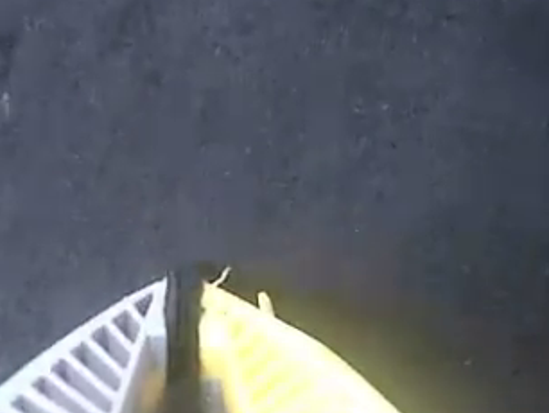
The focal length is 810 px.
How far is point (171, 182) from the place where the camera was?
132 millimetres

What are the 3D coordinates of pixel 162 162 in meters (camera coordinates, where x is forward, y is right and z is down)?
(0.132, -0.018, -0.007)

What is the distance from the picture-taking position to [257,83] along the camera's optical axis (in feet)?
0.437

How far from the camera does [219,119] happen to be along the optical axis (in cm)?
13.3

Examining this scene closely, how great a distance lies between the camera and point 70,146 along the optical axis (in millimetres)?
132

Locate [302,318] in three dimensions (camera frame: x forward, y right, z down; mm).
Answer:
(131, 4, 18)

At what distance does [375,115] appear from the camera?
13.3 cm

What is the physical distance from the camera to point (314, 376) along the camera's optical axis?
0.103m

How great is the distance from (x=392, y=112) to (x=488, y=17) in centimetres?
2.3

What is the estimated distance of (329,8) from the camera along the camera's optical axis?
0.134 m

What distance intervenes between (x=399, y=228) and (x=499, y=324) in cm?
2.2

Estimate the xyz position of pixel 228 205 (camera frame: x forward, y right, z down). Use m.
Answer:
(0.132, -0.007, 0.000)

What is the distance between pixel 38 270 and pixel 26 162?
18mm

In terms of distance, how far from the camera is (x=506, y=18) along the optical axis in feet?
0.442

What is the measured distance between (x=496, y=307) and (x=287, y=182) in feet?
0.129

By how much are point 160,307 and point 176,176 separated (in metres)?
0.024

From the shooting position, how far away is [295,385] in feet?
0.338

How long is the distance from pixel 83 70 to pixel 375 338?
0.064m
